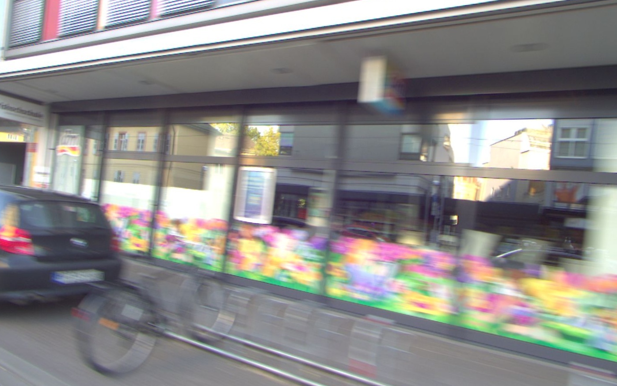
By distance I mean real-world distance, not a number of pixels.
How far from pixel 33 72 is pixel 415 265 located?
8.16 meters

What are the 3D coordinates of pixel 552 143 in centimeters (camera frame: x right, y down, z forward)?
(383, -74, 679)

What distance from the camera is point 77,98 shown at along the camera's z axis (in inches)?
411

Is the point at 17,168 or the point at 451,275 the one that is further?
the point at 17,168

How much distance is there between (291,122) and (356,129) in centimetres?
112

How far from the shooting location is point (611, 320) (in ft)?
15.7

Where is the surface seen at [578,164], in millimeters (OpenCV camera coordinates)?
(5103, -515, 8127)

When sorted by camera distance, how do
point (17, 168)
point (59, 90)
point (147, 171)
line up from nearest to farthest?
point (59, 90)
point (147, 171)
point (17, 168)

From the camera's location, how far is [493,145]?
7483mm

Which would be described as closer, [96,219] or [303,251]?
[96,219]

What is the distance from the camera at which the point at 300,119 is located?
744cm

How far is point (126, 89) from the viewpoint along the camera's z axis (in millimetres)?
9014

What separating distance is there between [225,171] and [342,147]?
8.43ft

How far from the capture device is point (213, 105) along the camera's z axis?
8.29 meters

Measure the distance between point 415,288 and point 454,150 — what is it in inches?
96.8

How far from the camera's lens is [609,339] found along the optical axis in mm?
4772

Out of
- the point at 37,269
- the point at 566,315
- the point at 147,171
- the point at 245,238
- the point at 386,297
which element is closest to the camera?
the point at 37,269

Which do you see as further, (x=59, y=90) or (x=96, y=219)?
(x=59, y=90)

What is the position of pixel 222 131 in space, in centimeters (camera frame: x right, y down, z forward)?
(-165, -111, 853)

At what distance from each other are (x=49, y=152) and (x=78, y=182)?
1.51 metres

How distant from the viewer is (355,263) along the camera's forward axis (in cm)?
660

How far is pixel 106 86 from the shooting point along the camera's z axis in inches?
354

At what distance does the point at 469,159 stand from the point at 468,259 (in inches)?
50.8
